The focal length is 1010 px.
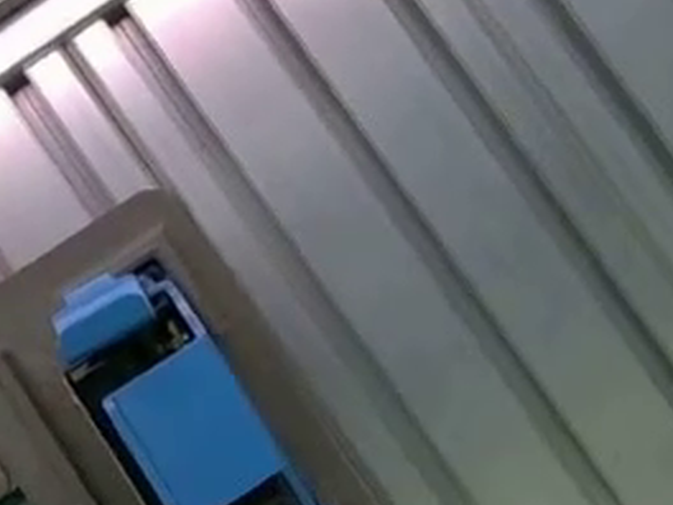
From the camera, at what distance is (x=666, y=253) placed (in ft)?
1.15

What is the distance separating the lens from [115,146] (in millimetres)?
321

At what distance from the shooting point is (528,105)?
0.34m

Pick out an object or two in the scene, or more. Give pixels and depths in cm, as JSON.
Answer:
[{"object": "disk", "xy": [195, 439], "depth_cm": 16.8}]

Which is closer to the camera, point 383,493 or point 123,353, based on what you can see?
point 123,353

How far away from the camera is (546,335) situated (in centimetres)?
34.4

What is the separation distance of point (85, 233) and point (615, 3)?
18.9 centimetres

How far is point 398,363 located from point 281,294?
4.3 cm

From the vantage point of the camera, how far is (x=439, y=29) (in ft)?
1.11

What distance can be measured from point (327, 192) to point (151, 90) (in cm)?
6.6

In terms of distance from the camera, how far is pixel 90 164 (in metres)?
0.32

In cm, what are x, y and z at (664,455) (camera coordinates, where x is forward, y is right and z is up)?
(35.0, 10.2, -6.4)

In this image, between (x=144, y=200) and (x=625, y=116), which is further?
(x=625, y=116)

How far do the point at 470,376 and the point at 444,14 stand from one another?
11.8cm

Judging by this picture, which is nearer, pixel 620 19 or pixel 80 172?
pixel 80 172

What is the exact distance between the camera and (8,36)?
1.031ft

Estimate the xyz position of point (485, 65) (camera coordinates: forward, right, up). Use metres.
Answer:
(0.341, 0.048, 0.062)

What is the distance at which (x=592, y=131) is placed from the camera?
0.35 metres
